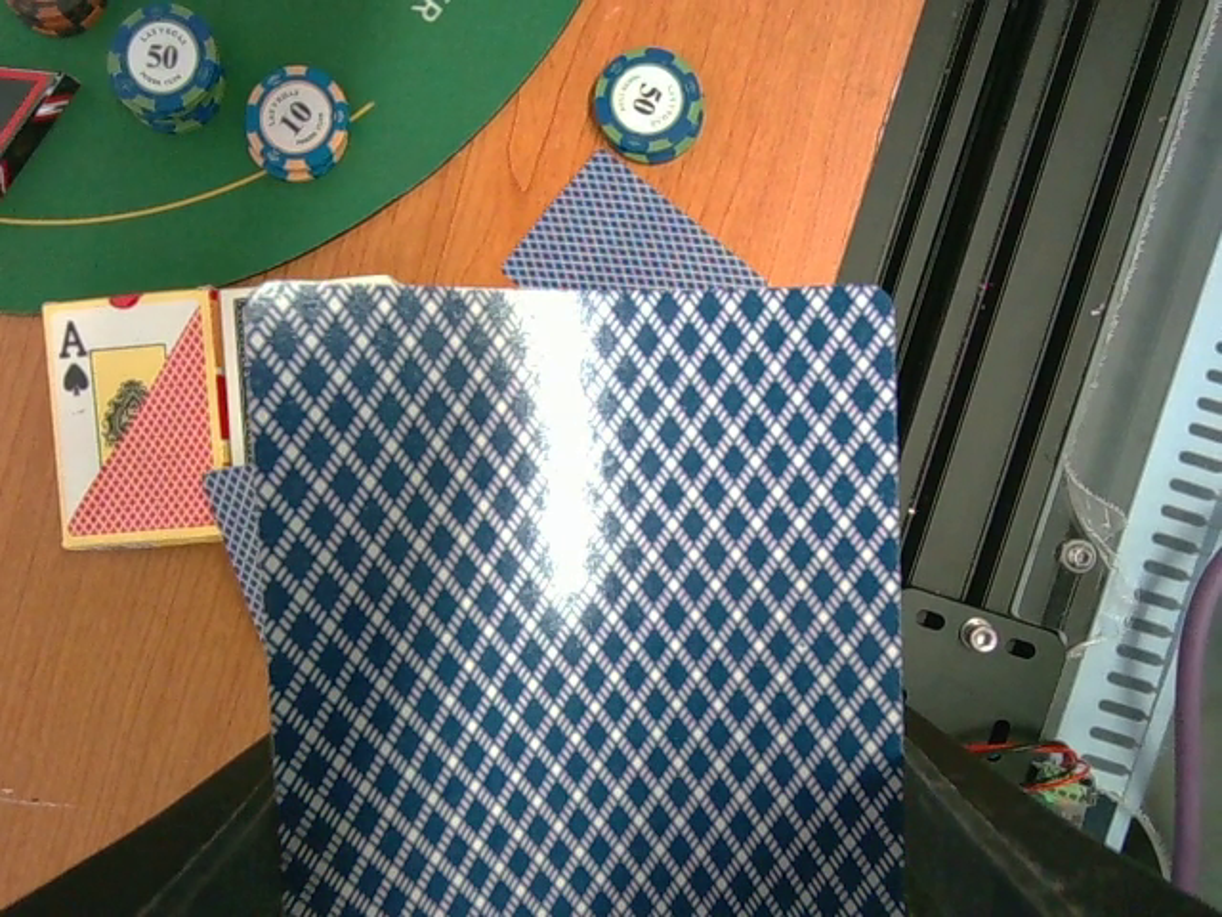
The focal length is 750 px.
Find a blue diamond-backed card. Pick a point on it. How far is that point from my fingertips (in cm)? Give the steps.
Where the fingertips would meet: at (609, 731), depth: about 9.5 cm
Blue diamond-backed card: at (579, 530), depth: about 7.0 cm
Forward = object depth - fingertip depth = 7.0 - 9.5 = -2.5 cm
Right of the fingertips: about -0.3 cm
Down from the fingertips: about -2.8 cm
Straight-line distance = sqrt(forward^2 + right^2 + down^2) = sqrt((-2.5)^2 + (-0.3)^2 + (-2.8)^2) = 3.8 cm
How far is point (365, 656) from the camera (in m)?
0.07
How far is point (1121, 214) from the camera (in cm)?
28.1
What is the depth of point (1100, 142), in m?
0.28
